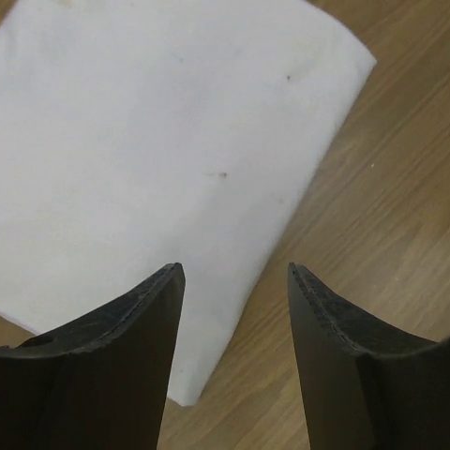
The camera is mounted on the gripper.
Is the white cloth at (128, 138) still farther away than 76 mm along the line the tool tip is pointing?
Answer: Yes
How far apart sideways are the gripper tips and the white cloth, and in what direction (mm)?
Answer: left by 69
